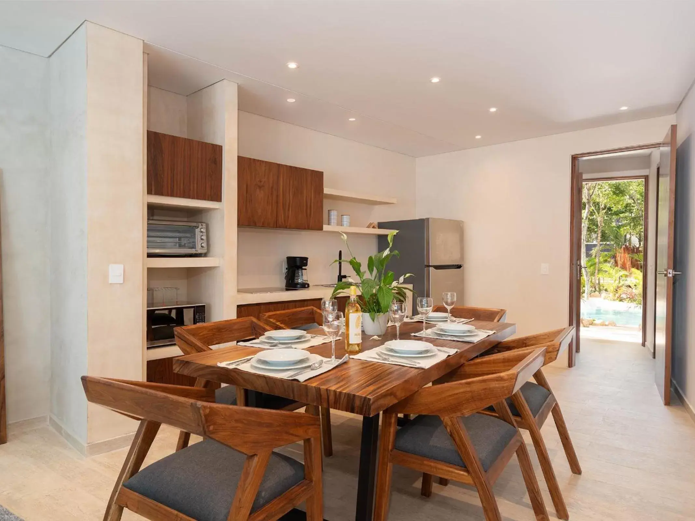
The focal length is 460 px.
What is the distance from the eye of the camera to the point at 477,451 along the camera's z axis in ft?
5.29

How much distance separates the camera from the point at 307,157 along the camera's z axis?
4712 millimetres

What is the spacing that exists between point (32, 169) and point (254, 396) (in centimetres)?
228

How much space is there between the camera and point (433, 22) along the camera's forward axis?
254 centimetres

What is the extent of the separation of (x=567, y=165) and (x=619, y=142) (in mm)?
509

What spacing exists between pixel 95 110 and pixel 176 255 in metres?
1.07

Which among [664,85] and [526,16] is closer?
[526,16]

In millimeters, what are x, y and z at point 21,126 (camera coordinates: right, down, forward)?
(-2088, -860, 2979)

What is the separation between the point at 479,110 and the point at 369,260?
2549 millimetres

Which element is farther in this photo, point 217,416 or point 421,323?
point 421,323

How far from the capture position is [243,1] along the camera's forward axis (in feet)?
7.72

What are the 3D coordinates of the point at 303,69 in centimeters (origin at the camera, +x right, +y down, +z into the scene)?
(-30, -132, 320)

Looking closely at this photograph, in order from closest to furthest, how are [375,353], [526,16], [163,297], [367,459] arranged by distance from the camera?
1. [367,459]
2. [375,353]
3. [526,16]
4. [163,297]

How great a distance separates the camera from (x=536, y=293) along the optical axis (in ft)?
16.6

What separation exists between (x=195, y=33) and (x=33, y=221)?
1.61 metres

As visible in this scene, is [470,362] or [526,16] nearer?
[470,362]

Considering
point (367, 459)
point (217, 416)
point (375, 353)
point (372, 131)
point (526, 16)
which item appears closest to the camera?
point (217, 416)

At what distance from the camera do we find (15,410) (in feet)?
9.82

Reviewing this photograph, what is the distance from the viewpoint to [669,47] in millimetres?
2838

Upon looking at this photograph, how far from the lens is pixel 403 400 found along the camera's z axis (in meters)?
1.60

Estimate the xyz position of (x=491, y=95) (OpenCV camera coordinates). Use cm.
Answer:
(115, -132, 370)

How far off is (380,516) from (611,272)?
845cm

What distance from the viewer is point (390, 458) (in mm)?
1681
